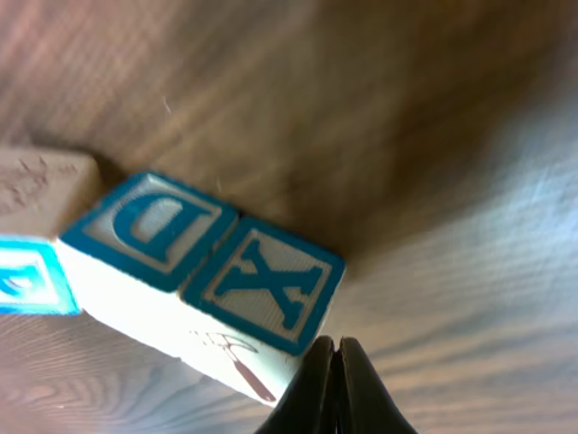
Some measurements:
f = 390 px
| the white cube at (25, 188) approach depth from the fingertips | 2 cm |
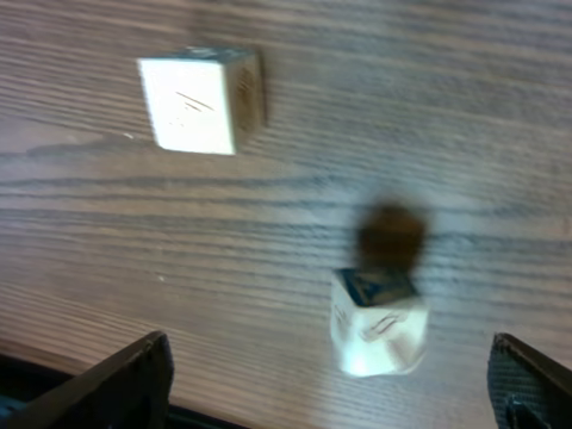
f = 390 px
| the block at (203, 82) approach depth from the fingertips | 5 cm |
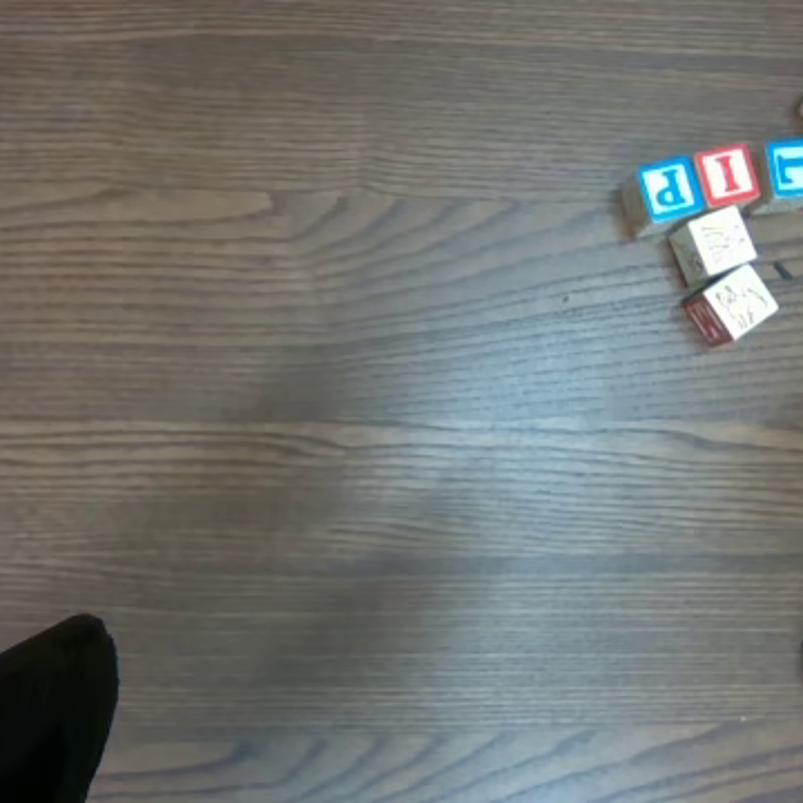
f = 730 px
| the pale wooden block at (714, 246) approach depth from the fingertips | 30 cm |
